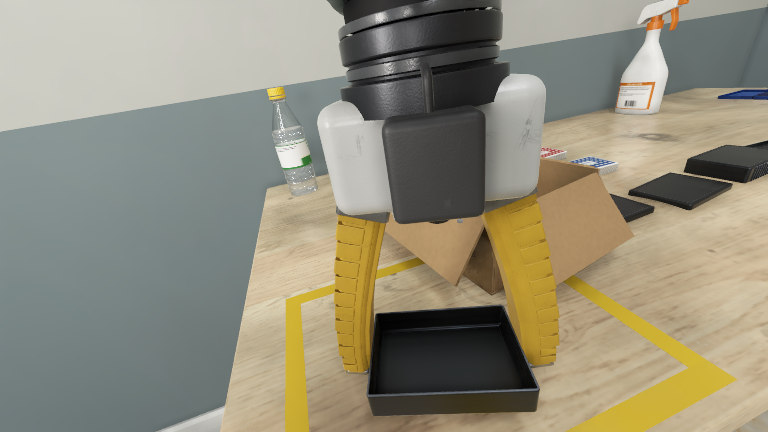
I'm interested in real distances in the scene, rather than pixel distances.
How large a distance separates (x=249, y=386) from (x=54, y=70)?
0.706 metres

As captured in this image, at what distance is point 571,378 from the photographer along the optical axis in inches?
7.85

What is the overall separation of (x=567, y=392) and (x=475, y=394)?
0.276 ft

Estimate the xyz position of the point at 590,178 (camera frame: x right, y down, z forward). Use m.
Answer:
(0.209, -0.038, 0.289)

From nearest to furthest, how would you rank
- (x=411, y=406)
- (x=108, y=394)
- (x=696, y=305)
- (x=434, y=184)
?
(x=434, y=184)
(x=411, y=406)
(x=696, y=305)
(x=108, y=394)

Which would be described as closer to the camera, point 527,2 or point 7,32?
point 7,32

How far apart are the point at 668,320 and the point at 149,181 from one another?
0.869 meters

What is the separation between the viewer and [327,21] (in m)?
0.624

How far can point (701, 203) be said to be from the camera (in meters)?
0.363

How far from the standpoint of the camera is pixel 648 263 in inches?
11.30

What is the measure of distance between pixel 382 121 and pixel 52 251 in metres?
0.910

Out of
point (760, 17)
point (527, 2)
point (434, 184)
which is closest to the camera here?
point (434, 184)

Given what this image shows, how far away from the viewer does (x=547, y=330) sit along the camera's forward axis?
161mm

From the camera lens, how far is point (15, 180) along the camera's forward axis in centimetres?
56.9

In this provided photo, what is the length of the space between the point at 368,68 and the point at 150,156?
727mm

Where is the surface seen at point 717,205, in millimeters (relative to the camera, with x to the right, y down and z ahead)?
(418, -13, 359)

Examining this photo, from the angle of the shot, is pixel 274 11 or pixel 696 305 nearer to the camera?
pixel 696 305

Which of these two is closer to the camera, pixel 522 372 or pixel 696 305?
pixel 522 372

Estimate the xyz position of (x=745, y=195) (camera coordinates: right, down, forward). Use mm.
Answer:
(467, -26, 369)

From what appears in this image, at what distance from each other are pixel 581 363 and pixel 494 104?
20.9 cm

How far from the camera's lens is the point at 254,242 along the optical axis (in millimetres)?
762

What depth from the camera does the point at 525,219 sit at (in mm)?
131

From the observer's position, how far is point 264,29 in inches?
23.46
